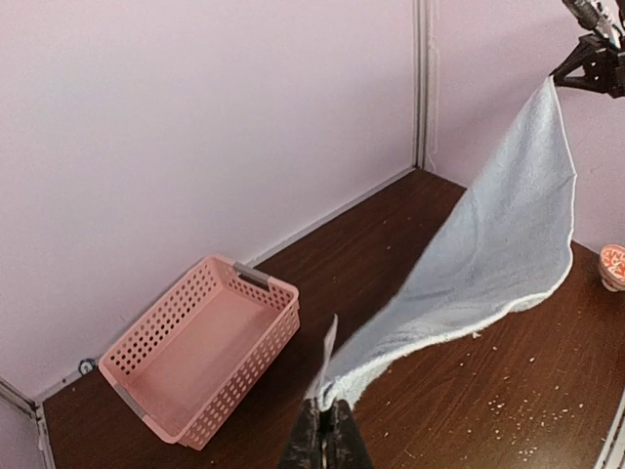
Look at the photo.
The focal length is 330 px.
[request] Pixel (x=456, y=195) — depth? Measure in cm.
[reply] 78.9
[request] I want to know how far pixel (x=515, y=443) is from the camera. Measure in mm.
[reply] 341
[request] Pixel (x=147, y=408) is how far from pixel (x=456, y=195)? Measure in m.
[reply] 0.817
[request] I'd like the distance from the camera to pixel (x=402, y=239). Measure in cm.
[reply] 68.5
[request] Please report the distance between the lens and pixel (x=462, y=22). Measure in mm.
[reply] 625
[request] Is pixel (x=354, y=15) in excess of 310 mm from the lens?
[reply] Yes.
